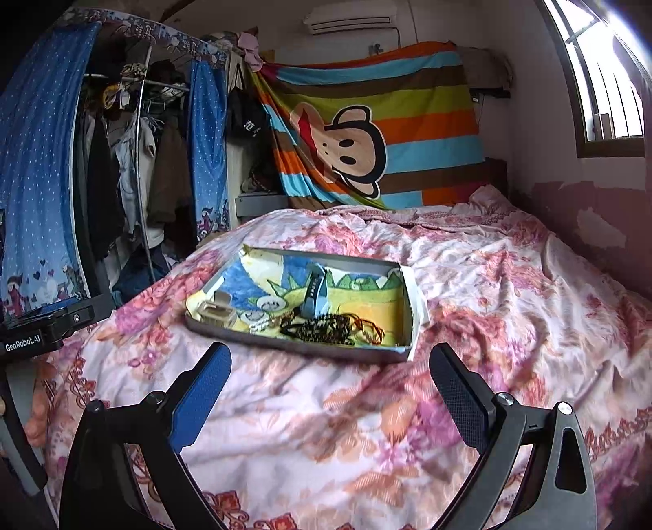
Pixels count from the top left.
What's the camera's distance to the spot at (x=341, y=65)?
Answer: 1296 mm
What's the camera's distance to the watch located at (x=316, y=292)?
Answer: 390 mm
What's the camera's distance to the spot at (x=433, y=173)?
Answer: 1518 mm
